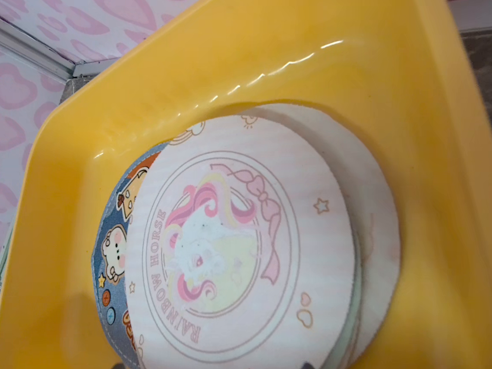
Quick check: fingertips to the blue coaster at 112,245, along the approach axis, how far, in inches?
~6.4 in.
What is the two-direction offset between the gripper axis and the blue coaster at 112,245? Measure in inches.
3.7 in left and 3.5 in down.
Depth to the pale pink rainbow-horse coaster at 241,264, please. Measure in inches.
~6.9 in.
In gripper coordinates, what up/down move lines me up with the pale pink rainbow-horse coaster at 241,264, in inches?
1.3 in down.
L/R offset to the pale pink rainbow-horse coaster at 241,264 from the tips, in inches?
0.7 in right.
